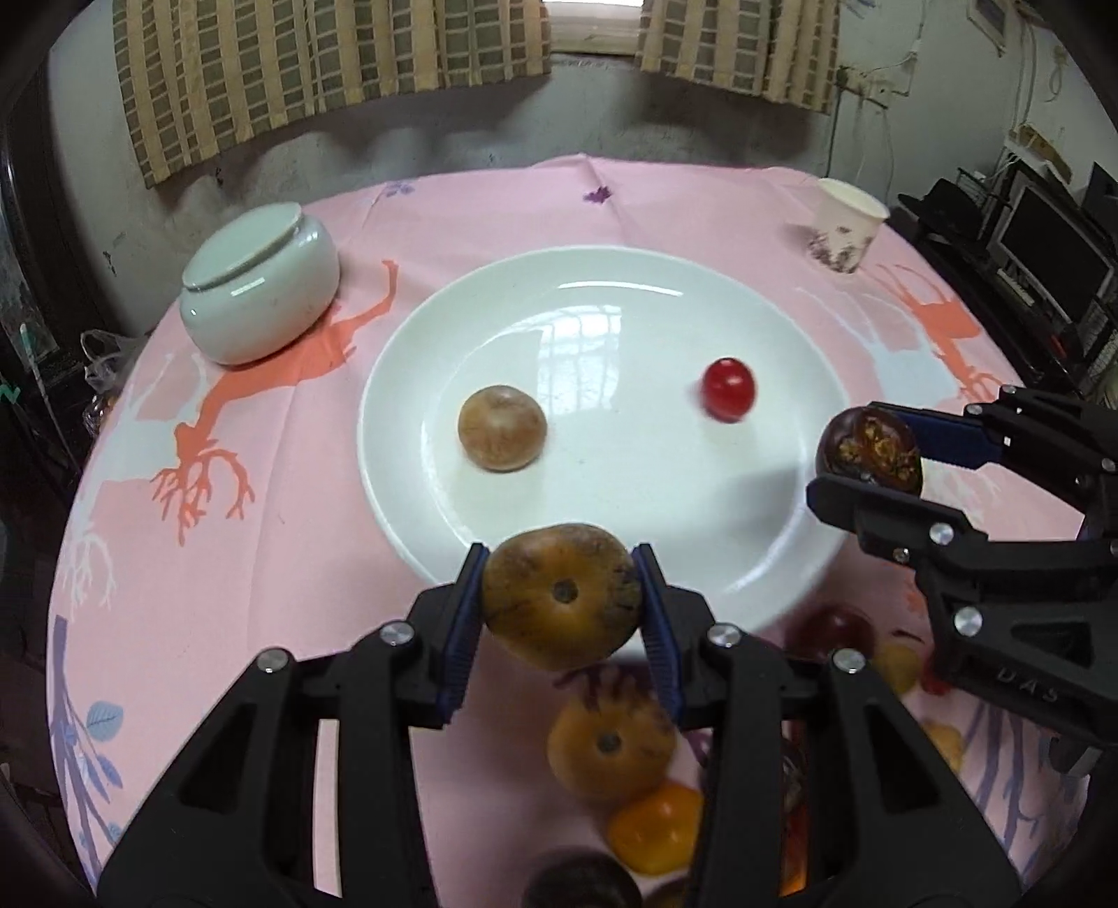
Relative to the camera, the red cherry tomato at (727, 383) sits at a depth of 20.7 cm.
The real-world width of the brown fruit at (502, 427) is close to 4.0 cm.
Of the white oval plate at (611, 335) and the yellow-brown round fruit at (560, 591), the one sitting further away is the white oval plate.
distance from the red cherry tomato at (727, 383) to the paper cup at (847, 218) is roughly 24.0 cm
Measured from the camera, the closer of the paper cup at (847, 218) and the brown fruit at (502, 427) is the brown fruit.
